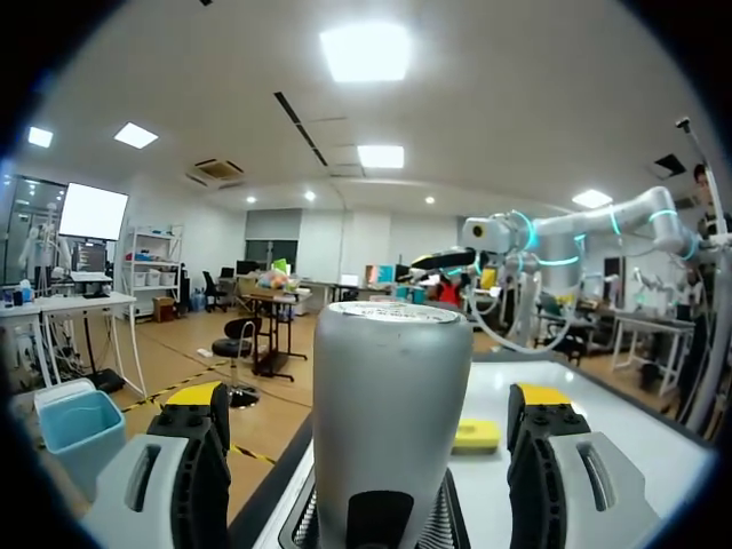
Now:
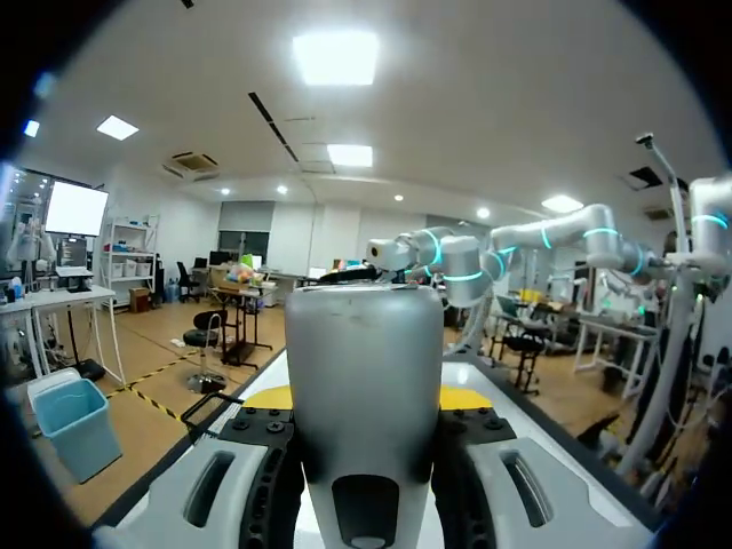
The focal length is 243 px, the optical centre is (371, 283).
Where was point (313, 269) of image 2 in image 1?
[345, 276]
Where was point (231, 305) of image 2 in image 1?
[261, 315]
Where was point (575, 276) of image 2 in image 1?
[605, 273]
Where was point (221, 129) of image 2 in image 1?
[245, 133]
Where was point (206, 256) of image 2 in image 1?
[233, 266]
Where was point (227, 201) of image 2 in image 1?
[253, 210]
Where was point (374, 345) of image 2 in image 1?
moved
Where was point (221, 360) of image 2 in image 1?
[252, 371]
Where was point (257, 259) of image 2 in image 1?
[287, 266]
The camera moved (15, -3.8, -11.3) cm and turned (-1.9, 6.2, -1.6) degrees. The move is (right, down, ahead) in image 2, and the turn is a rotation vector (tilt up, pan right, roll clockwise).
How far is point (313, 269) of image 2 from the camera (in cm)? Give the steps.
In image 1: (345, 276)
Lens distortion: small
Without the rotation = (345, 276) rotated by (1.9, -6.2, 1.6) degrees = (318, 267)
Shift in x = 318 - 313 = 5 px, too small to triangulate
Depth by eye ≈ 505.6 cm
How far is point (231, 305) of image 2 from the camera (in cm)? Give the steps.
In image 1: (261, 315)
Lens distortion: too large to triangulate
Depth by eye ≈ 402.7 cm
